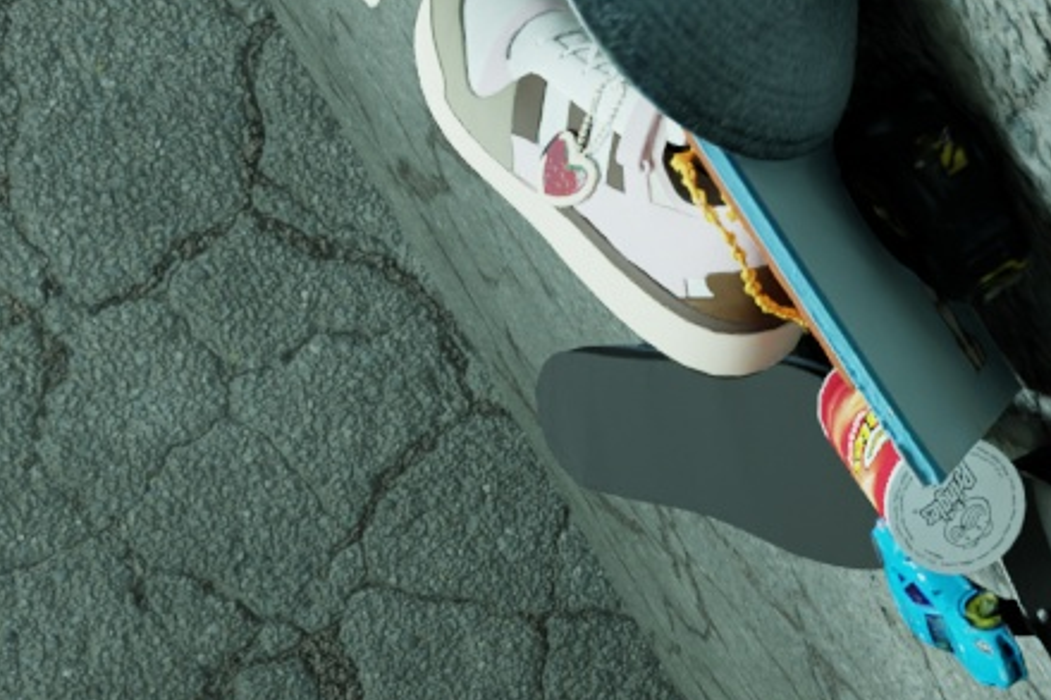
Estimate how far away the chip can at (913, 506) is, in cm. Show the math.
Edges: (816, 411), (1027, 513)
Real span across the line of sight ~ 9.7 cm
Span in pixels = sqrt((1027 - 816)**2 + (513 - 411)**2) = 234 px
Focal length ~ 2190 px
Distance = focal length * real span / span in pixels = 2190 * 9.7 / 234 = 90.8 cm
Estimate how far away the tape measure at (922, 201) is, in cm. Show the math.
Edges: (868, 87), (1006, 290)
Real span across the line of sight ~ 8.7 cm
Span in pixels = sqrt((1006 - 868)**2 + (290 - 87)**2) = 245 px
Distance = focal length * real span / span in pixels = 2190 * 8.7 / 245 = 77.8 cm
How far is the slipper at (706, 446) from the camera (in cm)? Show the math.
Edges: (534, 404), (874, 515)
Real span across the line of sight ~ 19.0 cm
Span in pixels = sqrt((874 - 534)**2 + (515 - 404)**2) = 358 px
Distance = focal length * real span / span in pixels = 2190 * 19.0 / 358 = 116.2 cm
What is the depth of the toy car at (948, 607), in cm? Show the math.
Edges: (875, 552), (1024, 658)
Real span across the line of sight ~ 8.3 cm
Span in pixels = sqrt((1024 - 875)**2 + (658 - 552)**2) = 183 px
Distance = focal length * real span / span in pixels = 2190 * 8.3 / 183 = 99.3 cm
